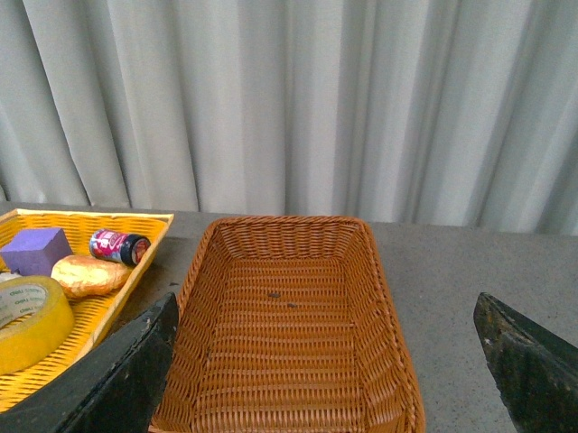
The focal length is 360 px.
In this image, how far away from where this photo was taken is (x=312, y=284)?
1.666ft

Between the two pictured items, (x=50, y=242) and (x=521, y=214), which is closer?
(x=50, y=242)

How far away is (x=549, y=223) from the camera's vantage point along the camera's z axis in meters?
0.672

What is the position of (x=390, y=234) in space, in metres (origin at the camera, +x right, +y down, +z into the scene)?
(0.185, 0.026, 0.656)

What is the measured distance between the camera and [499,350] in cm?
8.5

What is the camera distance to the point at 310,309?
465mm

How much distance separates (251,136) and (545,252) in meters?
0.540

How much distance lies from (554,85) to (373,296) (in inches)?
17.77

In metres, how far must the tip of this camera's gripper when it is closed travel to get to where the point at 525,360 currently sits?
0.050

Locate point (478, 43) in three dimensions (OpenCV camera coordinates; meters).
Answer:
(0.285, -0.268, 0.538)

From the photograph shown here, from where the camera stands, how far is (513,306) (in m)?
0.491

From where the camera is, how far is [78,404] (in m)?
0.066

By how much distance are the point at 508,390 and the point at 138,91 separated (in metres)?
0.627

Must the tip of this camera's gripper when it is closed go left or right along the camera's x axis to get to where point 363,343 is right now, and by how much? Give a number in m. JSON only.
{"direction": "right", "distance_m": 0.076}

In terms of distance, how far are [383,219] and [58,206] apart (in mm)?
663

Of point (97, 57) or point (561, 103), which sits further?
point (97, 57)

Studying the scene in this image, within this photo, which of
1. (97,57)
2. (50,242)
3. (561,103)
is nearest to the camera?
(50,242)

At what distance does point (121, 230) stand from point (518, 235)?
69.8cm

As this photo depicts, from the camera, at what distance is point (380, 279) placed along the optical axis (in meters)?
0.435

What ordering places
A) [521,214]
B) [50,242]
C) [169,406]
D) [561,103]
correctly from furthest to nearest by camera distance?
[521,214], [561,103], [50,242], [169,406]

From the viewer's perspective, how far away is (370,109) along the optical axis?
626 millimetres

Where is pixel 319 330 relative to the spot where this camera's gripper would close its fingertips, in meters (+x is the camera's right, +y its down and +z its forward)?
(0.028, 0.110, 0.334)

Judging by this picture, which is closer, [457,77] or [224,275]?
[224,275]

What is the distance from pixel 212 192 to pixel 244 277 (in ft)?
0.808

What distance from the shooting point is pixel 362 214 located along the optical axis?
2.389ft

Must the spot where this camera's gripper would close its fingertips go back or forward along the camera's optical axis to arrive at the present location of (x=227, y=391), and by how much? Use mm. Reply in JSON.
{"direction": "forward", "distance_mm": 263}

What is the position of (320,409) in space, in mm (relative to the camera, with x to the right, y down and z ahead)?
(30, 183, 347)
